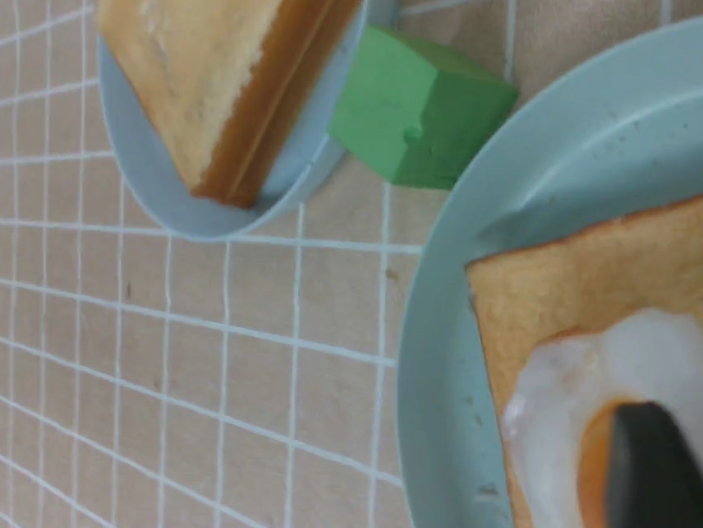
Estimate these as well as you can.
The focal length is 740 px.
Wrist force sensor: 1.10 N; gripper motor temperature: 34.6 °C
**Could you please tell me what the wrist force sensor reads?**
The wrist force sensor reads 1.10 N.

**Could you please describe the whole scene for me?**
Two pale bluish dishes sit on a tan surface with a grid of white lines. The larger one holds a slice of bread topped with a fried egg, and the smaller one holds a thick piece of bread or a sandwich. A green block lies between the dishes, and a dark, blurry shape shows at the lower right edge.

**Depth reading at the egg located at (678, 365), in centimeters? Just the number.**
13

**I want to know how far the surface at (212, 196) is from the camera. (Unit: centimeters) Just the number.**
29

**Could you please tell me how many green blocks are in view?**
Just one.

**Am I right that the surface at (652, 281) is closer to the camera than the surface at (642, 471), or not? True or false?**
false

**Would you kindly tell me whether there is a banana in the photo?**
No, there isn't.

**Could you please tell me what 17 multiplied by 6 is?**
It is 102.

